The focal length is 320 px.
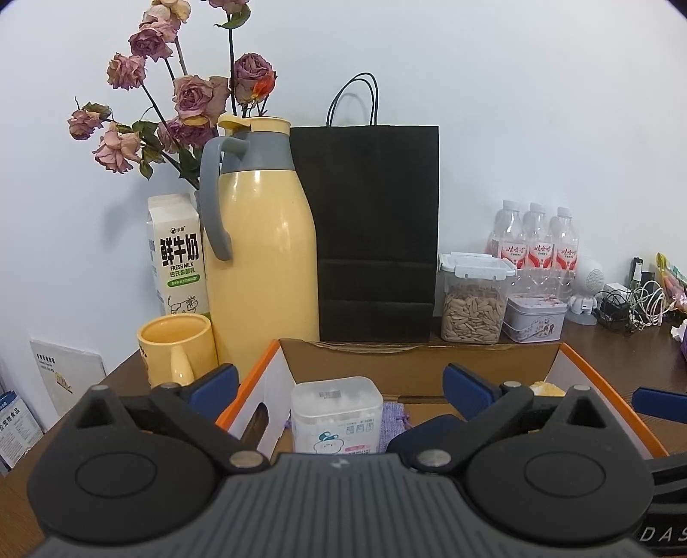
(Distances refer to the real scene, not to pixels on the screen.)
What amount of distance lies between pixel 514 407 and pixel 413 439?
0.591ft

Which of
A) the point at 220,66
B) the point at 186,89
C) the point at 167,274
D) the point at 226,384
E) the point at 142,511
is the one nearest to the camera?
the point at 142,511

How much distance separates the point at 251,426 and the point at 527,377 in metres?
0.302

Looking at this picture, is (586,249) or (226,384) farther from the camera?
(586,249)

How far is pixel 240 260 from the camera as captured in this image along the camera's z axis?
326 mm

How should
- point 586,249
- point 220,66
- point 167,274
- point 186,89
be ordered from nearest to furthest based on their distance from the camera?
point 186,89
point 167,274
point 220,66
point 586,249

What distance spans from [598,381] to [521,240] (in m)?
0.354

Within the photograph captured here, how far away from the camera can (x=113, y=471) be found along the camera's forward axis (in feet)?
0.144

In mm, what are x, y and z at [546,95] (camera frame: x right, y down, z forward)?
(416, -389, 462)

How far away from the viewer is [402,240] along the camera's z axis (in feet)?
1.495

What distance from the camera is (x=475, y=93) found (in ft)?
1.579

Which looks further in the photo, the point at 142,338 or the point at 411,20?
the point at 411,20

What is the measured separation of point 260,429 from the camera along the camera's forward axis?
25.1 centimetres

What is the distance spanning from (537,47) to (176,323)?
0.831m

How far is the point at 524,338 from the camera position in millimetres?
461

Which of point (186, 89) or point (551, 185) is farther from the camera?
point (551, 185)

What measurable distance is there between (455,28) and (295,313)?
1.978 ft

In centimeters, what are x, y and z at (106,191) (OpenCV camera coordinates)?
(-54.0, -22.0, 57.1)

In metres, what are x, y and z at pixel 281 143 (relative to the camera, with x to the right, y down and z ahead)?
(-0.069, -0.164, 0.338)

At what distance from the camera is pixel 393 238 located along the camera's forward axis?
0.457 m

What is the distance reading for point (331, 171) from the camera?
0.448 meters

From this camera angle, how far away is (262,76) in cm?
30.6

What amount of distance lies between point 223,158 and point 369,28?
0.406 m
